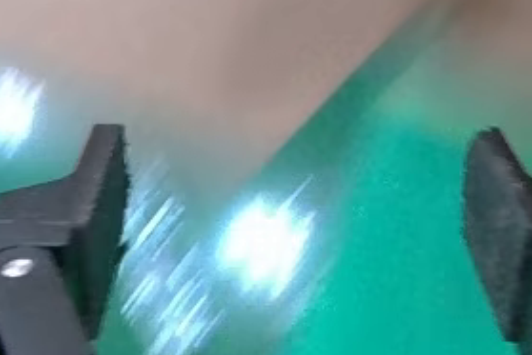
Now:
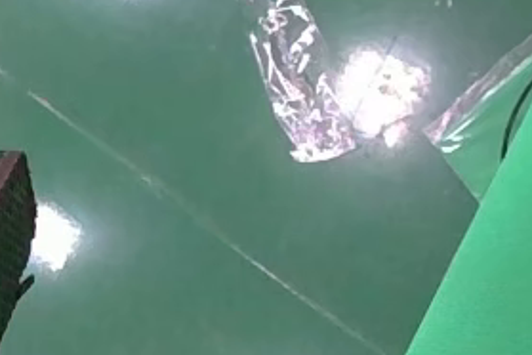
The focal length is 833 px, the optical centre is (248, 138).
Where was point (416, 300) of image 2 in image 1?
out of view
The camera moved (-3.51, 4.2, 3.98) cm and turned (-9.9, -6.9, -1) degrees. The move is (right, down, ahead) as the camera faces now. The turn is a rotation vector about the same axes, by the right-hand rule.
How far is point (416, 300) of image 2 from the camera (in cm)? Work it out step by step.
Same point in image 1: out of view, so can't triangulate
Depth ≈ 29.4 cm
